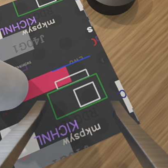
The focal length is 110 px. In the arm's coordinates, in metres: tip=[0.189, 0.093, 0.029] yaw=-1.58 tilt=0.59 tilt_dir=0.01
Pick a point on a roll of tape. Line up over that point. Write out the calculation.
Roll of tape: pixel (112, 4)
Spot straight below the gripper: (78, 102)
Offset right in the image: about 0.061 m
Offset up in the image: about 0.176 m
Image right, in the arm's axes = (cos(yaw), sin(yaw)) = (cos(-1.58), sin(-1.58)) = (-0.009, -1.000)
Image up, in the arm's axes = (-sin(yaw), cos(yaw)) = (1.000, -0.009)
Move = offset right * image right + offset up * image up = 0.061 * (-0.009, -1.000) + 0.176 * (1.000, -0.009) = (0.175, -0.063) m
New position = tip + move = (0.189, 0.093) + (0.175, -0.063) = (0.364, 0.030) m
Distance to move = sqrt(0.175^2 + (-0.063)^2) = 0.186 m
Already lined up (within 0.02 m)? 0.186 >= 0.02, so no
